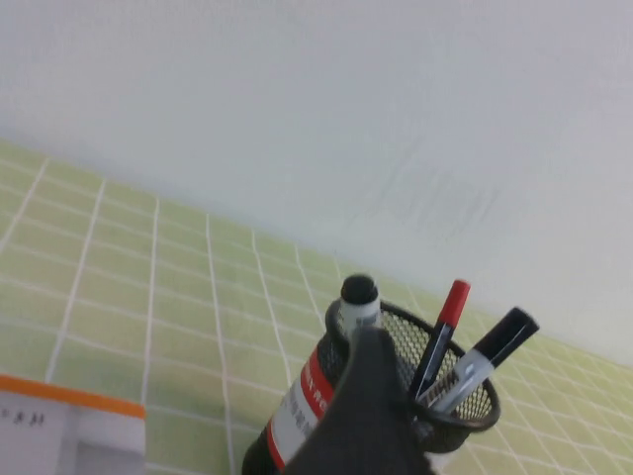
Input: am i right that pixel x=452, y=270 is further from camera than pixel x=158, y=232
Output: Yes
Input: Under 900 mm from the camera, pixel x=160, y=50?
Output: Yes
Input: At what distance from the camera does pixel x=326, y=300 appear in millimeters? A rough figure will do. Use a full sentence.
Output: The camera depth at pixel x=326, y=300 is 540 mm.
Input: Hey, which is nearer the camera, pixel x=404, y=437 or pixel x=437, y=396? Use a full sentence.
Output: Comparing pixel x=404, y=437 and pixel x=437, y=396, the smaller distance from the camera belongs to pixel x=404, y=437.
